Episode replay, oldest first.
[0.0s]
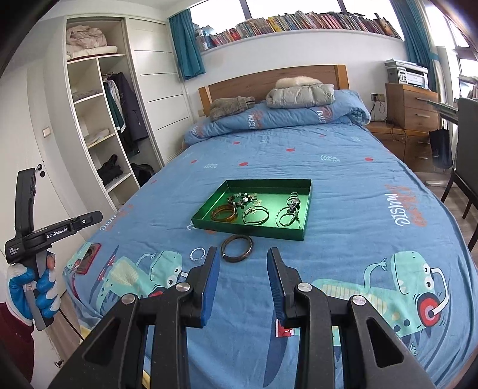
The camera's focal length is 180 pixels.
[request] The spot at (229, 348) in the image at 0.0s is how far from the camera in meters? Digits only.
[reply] 0.233
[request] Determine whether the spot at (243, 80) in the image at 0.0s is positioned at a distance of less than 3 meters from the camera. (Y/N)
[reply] Y
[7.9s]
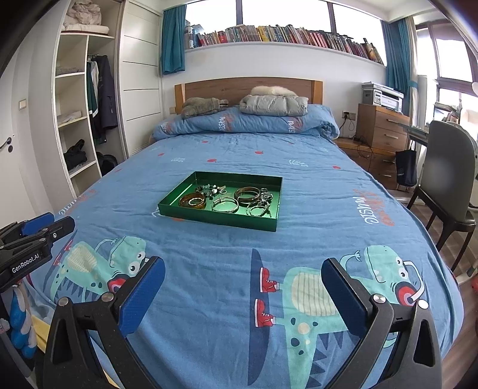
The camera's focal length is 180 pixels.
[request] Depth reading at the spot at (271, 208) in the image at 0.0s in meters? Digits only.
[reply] 0.502
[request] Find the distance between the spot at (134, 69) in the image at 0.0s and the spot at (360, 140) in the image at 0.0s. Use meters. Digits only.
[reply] 1.876
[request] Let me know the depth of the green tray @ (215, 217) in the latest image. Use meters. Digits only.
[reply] 0.411
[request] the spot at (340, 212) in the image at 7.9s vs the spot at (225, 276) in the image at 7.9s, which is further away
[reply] spot at (340, 212) in the image at 7.9s
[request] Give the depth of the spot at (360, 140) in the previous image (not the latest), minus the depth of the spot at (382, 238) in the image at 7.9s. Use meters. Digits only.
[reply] 0.508
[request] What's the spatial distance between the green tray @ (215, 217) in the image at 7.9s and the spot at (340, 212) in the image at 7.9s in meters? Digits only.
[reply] 0.324
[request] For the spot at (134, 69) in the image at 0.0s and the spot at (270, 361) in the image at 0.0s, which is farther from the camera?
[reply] spot at (134, 69) in the image at 0.0s
